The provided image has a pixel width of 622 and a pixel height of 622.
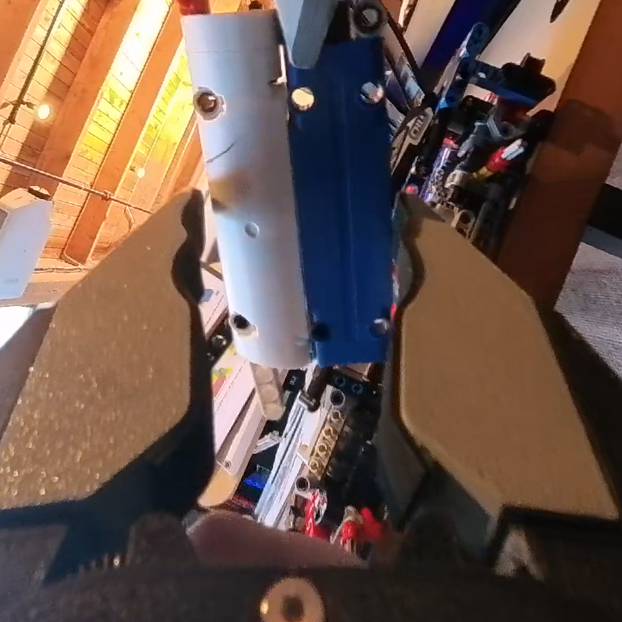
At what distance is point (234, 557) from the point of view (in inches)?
4.12

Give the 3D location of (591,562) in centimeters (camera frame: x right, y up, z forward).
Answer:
(3.0, -2.6, 6.2)

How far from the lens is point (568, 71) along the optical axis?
223mm

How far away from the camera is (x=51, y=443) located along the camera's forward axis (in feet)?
0.235

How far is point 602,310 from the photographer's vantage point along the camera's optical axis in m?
1.426

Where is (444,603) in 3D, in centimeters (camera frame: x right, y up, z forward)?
(1.3, -2.7, 5.5)

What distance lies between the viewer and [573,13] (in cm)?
25.1

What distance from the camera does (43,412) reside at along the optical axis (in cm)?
7.5

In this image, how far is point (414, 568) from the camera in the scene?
0.192 ft

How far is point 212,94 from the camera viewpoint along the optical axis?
116 mm

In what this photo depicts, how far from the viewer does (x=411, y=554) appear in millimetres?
61
